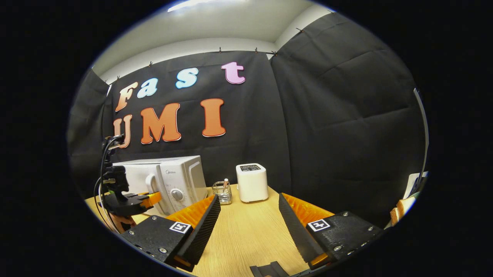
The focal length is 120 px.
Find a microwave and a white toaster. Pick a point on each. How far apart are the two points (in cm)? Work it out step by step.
Microwave: at (169, 180), depth ≈ 30.6 cm
White toaster: at (252, 182), depth ≈ 46.9 cm
Offset in the image plane ≈ 26.7 cm
Depth offset = 46.9 - 30.6 = 16.3 cm
Straight-line distance = sqrt(offset in the image plane^2 + depth offset^2) = sqrt(26.7^2 + 16.3^2) = 31.3 cm
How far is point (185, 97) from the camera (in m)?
0.748
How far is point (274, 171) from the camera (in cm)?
84.1
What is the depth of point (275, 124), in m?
0.872
